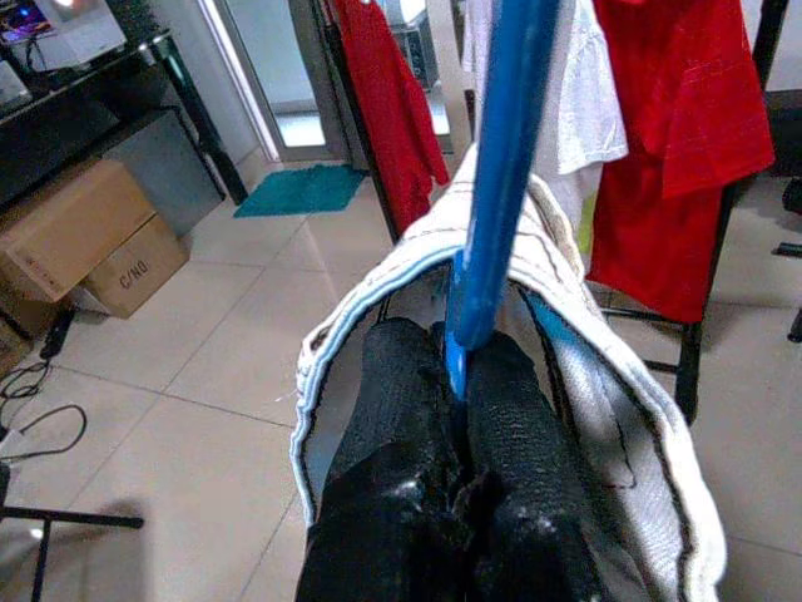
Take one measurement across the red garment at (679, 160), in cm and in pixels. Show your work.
Physical size ≈ 19.5 cm
Edges: (623, 159), (771, 162)
Size in the image = √((771 - 623)² + (162 - 159)²) = 148 px
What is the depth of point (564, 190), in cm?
76.4
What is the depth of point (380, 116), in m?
0.884
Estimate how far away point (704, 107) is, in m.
0.601
